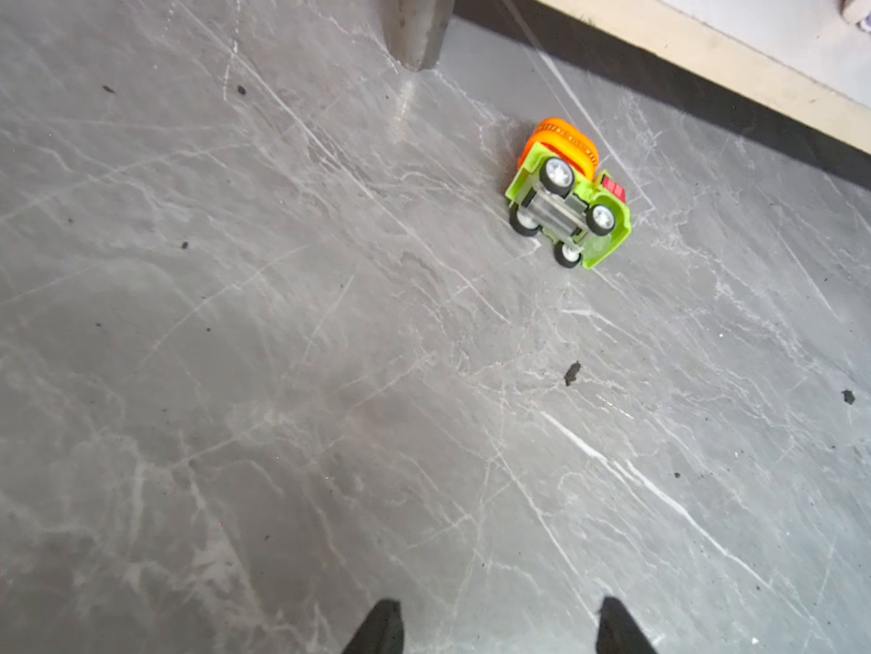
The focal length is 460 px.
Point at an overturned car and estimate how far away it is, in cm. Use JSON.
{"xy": [565, 196], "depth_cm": 16.8}
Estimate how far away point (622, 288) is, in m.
0.202
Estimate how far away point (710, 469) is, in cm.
19.8
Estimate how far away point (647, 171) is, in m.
0.224
